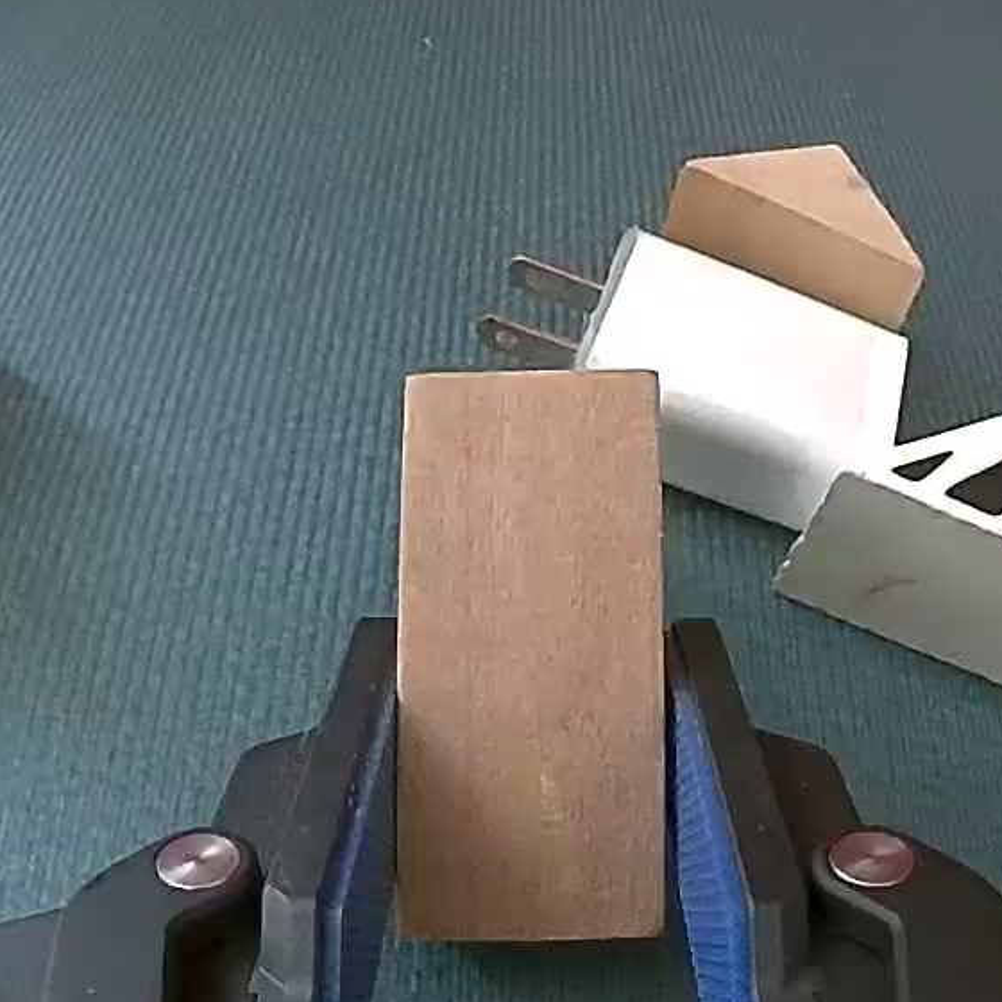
[request] Would the tan rectangular block at column 535, row 773 have to shift left in the image to move horizontally toward the white charger at column 773, row 385?
[reply] No
[request] As a shutter curtain closes across the frame starting from the right, which is hidden last, the tan rectangular block at column 535, row 773 or the white charger at column 773, row 385?
[reply] The tan rectangular block
